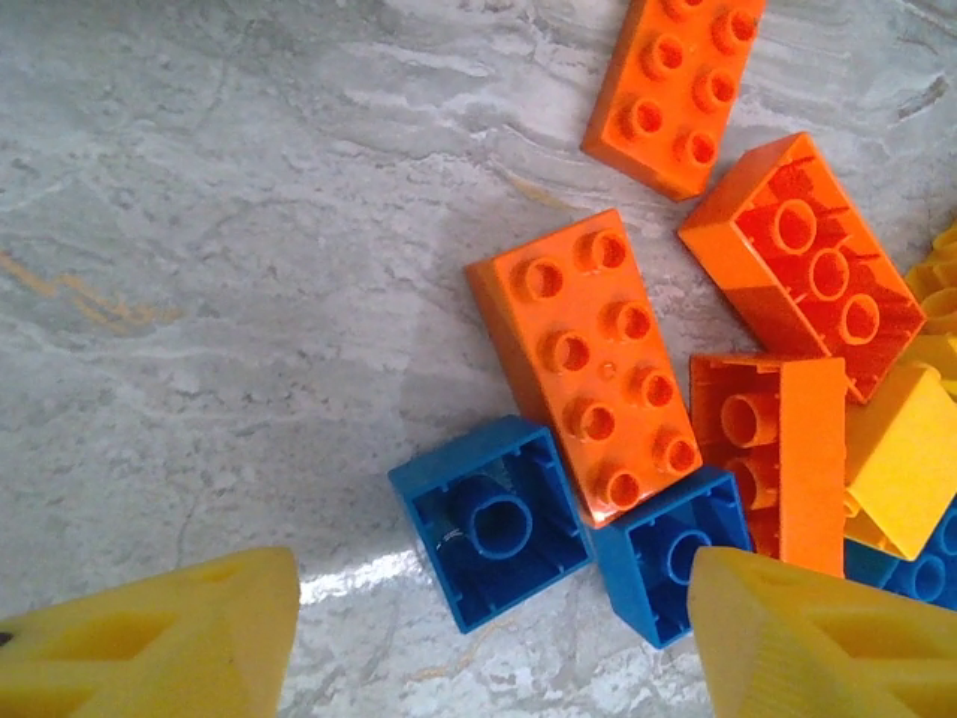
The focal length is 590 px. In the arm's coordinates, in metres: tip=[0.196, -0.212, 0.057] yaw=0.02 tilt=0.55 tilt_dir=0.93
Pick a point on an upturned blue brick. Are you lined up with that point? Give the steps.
Upturned blue brick: at (494, 521)
Spot straight below the gripper: (448, 533)
Error right in the picture ≈ 0.011 m
Error up in the picture ≈ 0.001 m
Picture right, in the arm's axes = (cos(yaw), sin(yaw)) = (cos(0.02), sin(0.02)) = (1.000, 0.020)
Picture up, in the arm's axes = (-sin(yaw), cos(yaw)) = (-0.020, 1.000)
Move = error right × picture right + error up × picture up = 0.011 × (1.000, 0.020) + 0.001 × (-0.020, 1.000) = (0.011, 0.001) m
Goal = tip + move = (0.196, -0.212) + (0.011, 0.001) = (0.207, -0.211) m
Distance to move = √(0.011² + 0.001²) = 0.011 m
Lined up (within 0.02 m)? 0.011 < 0.02, so yes
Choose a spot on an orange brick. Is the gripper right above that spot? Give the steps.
Orange brick: at (598, 367)
Spot straight below the gripper: (448, 533)
Error right in the picture ≈ 0.034 m
Error up in the picture ≈ 0.032 m
Picture right, in the arm's axes = (cos(yaw), sin(yaw)) = (cos(0.02), sin(0.02)) = (1.000, 0.020)
Picture up, in the arm's axes = (-sin(yaw), cos(yaw)) = (-0.020, 1.000)
Move = error right × picture right + error up × picture up = 0.034 × (1.000, 0.020) + 0.032 × (-0.020, 1.000) = (0.033, 0.033) m
Goal = tip + move = (0.196, -0.212) + (0.033, 0.033) = (0.229, -0.179) m
Distance to move = √(0.033² + 0.033²) = 0.047 m
Lined up (within 0.02 m)? 0.047 ≥ 0.02, so no
